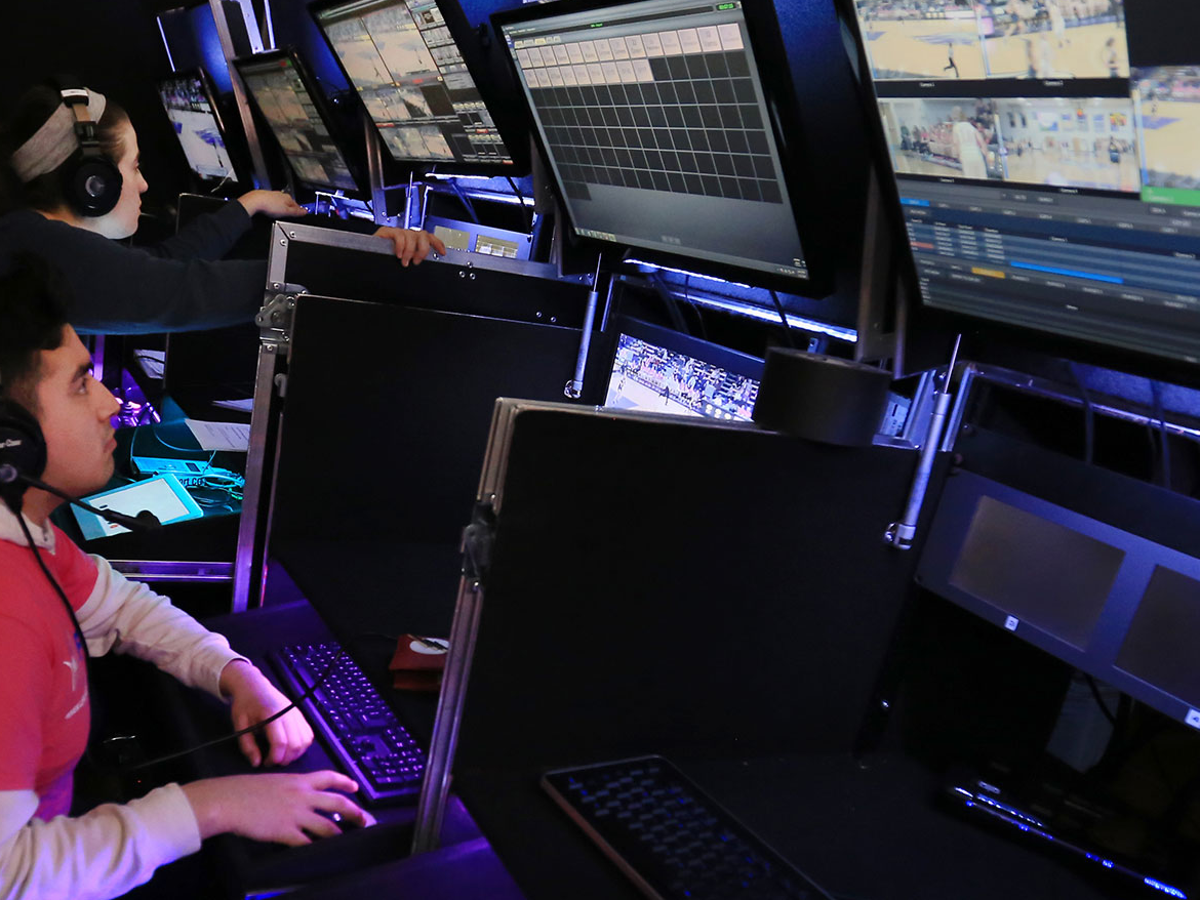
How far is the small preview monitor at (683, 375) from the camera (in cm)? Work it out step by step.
Edges: (611, 360), (758, 387)
Real size ≈ 22.6 cm
Apparent size = √((758 − 611)² + (387 − 360)²) = 149 px
Focal length ≈ 1020 px
Distance from the camera = focal length × real size / apparent size = 1020 × 22.6 / 149 = 154.7 cm
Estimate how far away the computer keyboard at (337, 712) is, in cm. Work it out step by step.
Edges: (295, 644), (410, 797)
Real size ≈ 23.5 cm
Apparent size = √((410 − 295)² + (797 − 644)²) = 191 px
Distance from the camera = focal length × real size / apparent size = 1020 × 23.5 / 191 = 125.5 cm
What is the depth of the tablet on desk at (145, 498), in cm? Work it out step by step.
Edges: (76, 518), (190, 494)
Real size ≈ 22.3 cm
Apparent size = √((190 − 76)² + (518 − 494)²) = 116 px
Distance from the camera = focal length × real size / apparent size = 1020 × 22.3 / 116 = 196.1 cm
